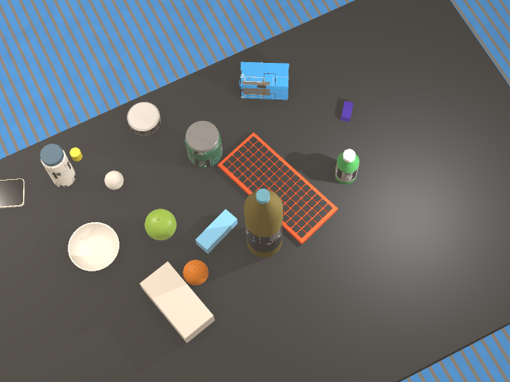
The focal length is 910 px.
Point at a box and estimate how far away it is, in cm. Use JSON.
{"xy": [264, 80], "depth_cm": 233.8}
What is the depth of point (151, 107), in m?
2.36
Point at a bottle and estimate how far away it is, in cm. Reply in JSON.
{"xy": [347, 167], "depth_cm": 222.0}
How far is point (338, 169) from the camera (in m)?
2.25
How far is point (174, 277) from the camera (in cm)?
217.5
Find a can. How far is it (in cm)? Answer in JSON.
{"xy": [143, 118], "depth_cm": 234.9}
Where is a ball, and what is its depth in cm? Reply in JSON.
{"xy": [114, 180], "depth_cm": 227.5}
